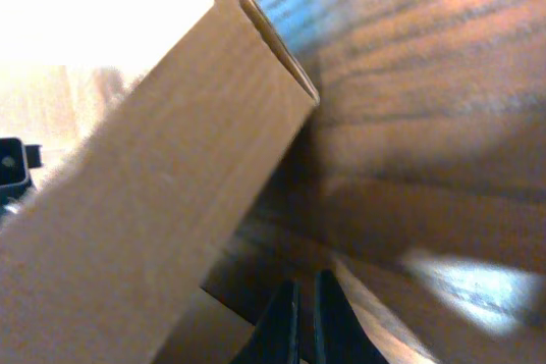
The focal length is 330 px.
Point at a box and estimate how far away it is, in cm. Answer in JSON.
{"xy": [94, 263], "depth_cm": 6.0}
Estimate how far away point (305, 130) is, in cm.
10.8
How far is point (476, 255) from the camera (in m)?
0.07
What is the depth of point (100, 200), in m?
0.06
